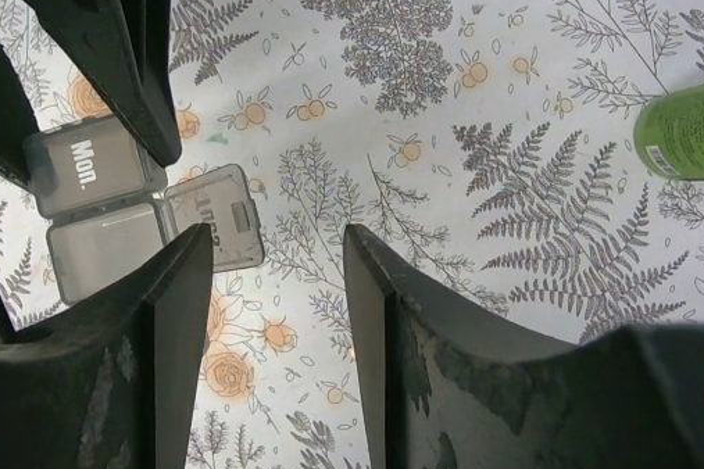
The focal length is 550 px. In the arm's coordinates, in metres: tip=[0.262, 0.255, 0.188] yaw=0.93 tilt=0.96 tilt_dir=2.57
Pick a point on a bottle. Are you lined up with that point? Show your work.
Bottle: pixel (678, 128)
Spot straight below the gripper: (308, 227)
Offset right in the image ≈ 0.185 m
Offset up in the image ≈ 0.048 m
Image right, in the arm's axes = (cos(yaw), sin(yaw)) = (cos(0.93), sin(0.93)) = (0.598, 0.802)
Image up, in the arm's axes = (-sin(yaw), cos(yaw)) = (-0.802, 0.598)
Move = offset right * image right + offset up * image up = 0.185 * (0.598, 0.802) + 0.048 * (-0.802, 0.598) = (0.072, 0.177) m
Goal = tip + move = (0.262, 0.255) + (0.072, 0.177) = (0.334, 0.432) m
Distance to move = sqrt(0.072^2 + 0.177^2) = 0.191 m
Lined up (within 0.02 m)? 0.191 >= 0.02, so no
